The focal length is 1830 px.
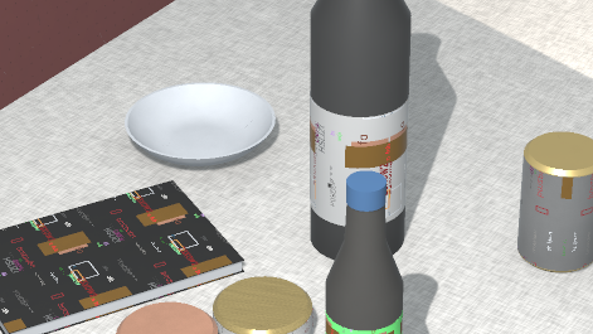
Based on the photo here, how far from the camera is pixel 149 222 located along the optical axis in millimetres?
1707

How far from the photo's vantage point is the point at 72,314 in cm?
159.1

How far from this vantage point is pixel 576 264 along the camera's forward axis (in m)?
1.650

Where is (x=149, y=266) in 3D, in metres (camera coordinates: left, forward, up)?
(0.132, 1.647, -0.089)

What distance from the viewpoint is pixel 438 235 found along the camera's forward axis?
1710 millimetres

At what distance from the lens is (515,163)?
1.817 meters

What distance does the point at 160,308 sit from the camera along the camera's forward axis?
1.558m

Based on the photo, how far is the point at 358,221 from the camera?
136.4 cm

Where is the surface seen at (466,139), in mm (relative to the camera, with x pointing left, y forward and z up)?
(-173, 1856, 28)

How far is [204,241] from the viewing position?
1.680 meters

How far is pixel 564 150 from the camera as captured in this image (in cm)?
162.7

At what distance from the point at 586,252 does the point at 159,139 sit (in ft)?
1.506

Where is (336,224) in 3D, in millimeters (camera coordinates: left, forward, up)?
(-36, 1655, -52)
